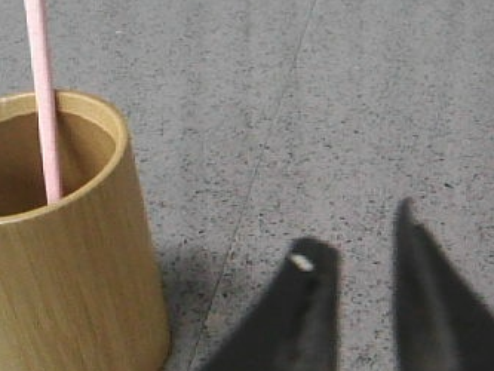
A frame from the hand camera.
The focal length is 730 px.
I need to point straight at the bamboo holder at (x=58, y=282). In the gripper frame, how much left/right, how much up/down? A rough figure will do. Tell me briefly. Move 0.11 m left and 0.10 m down.
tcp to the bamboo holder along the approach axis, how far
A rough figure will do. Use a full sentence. The remaining forward travel before the fingers are even with the bamboo holder is 0.14 m.
